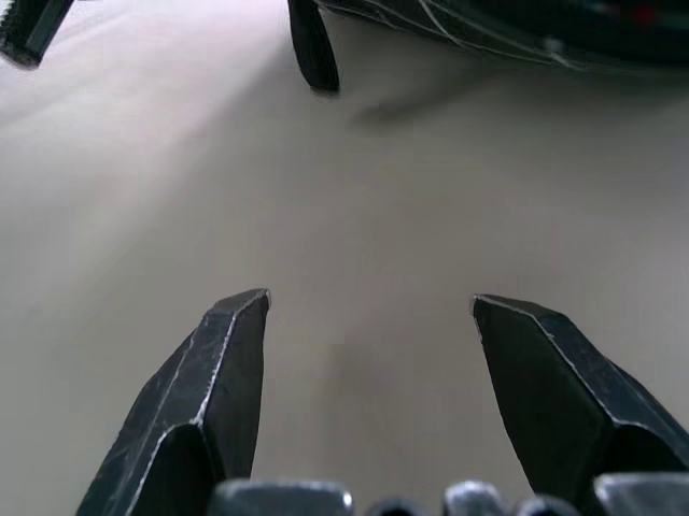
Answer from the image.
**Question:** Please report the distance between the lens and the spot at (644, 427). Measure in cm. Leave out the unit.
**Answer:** 5.7

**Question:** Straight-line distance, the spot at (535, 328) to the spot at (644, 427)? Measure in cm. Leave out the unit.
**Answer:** 2.1

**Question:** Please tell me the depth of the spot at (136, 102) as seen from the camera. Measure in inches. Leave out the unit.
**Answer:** 9.1

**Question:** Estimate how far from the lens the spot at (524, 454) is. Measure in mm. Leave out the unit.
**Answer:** 76

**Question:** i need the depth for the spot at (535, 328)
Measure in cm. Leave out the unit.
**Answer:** 7.4

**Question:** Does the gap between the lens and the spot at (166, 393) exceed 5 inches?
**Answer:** No.

